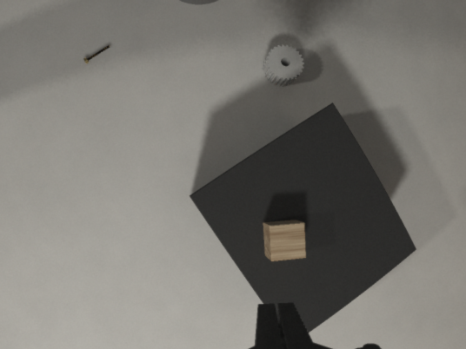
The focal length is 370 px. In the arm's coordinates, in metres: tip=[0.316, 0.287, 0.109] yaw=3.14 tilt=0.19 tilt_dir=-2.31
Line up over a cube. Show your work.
Cube: pixel (284, 240)
Where the gripper would land: (239, 266)
Gap right in the picture ≈ 0.024 m
Gap up in the picture ≈ 0.018 m
Picture right, in the arm's axes = (cos(yaw), sin(yaw)) = (cos(3.14), sin(3.14)) = (-1.000, 0.002)
Picture up, in the arm's axes = (-sin(yaw), cos(yaw)) = (-0.002, -1.000)
Move = gap right × picture right + gap up × picture up = 0.024 × (-1.000, 0.002) + 0.018 × (-0.002, -1.000) = (-0.024, -0.018) m
Goal = tip + move = (0.316, 0.287) + (-0.024, -0.018) = (0.292, 0.269) m
Distance to move = √((-0.024)² + (-0.018)²) = 0.030 m
Lined up before the move (within 0.02 m)? 0.030 ≥ 0.02, so no
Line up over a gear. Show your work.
Gear: pixel (280, 71)
Where the gripper would land: (239, 266)
Gap right in the picture ≈ 0.045 m
Gap up in the picture ≈ 0.142 m
Picture right, in the arm's axes = (cos(yaw), sin(yaw)) = (cos(3.14), sin(3.14)) = (-1.000, 0.002)
Picture up, in the arm's axes = (-sin(yaw), cos(yaw)) = (-0.002, -1.000)
Move = gap right × picture right + gap up × picture up = 0.045 × (-1.000, 0.002) + 0.142 × (-0.002, -1.000) = (-0.045, -0.142) m
Goal = tip + move = (0.316, 0.287) + (-0.045, -0.142) = (0.271, 0.145) m
Distance to move = √((-0.045)² + (-0.142)²) = 0.149 m
Lined up before the move (within 0.02 m)? 0.149 ≥ 0.02, so no
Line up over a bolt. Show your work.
Bolt: pixel (96, 54)
Where the gripper would land: (239, 266)
Gap right in the picture ≈ -0.108 m
Gap up in the picture ≈ 0.168 m
Picture right, in the arm's axes = (cos(yaw), sin(yaw)) = (cos(3.14), sin(3.14)) = (-1.000, 0.002)
Picture up, in the arm's axes = (-sin(yaw), cos(yaw)) = (-0.002, -1.000)
Move = gap right × picture right + gap up × picture up = -0.108 × (-1.000, 0.002) + 0.168 × (-0.002, -1.000) = (0.108, -0.168) m
Goal = tip + move = (0.316, 0.287) + (0.108, -0.168) = (0.424, 0.119) m
Distance to move = √(0.108² + (-0.168)²) = 0.200 m
Lined up before the move (within 0.02 m)? 0.200 ≥ 0.02, so no
